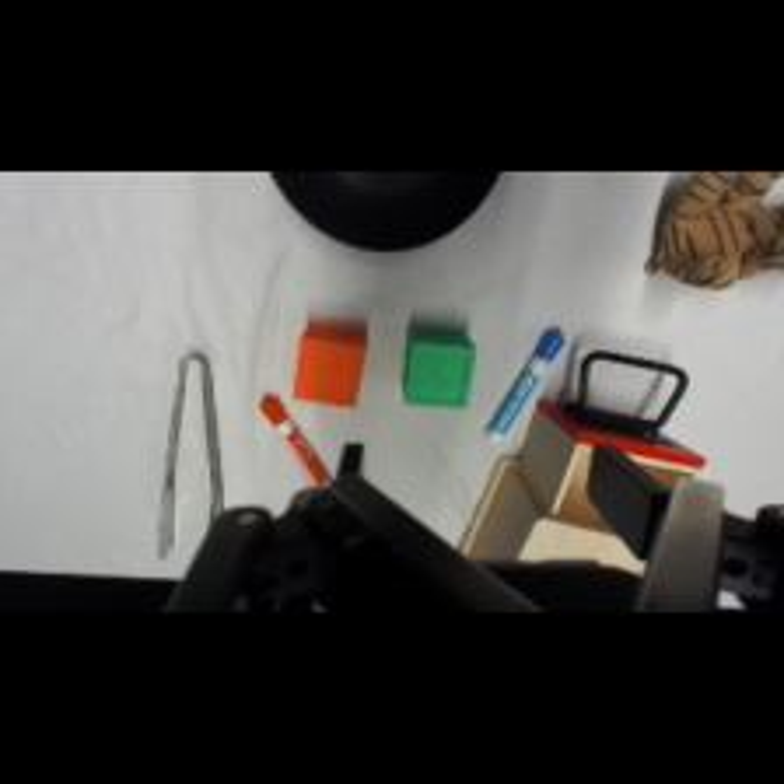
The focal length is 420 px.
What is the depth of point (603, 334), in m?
0.41
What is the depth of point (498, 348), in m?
0.41
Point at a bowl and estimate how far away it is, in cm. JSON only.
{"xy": [386, 201], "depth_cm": 34.9}
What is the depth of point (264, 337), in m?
0.40
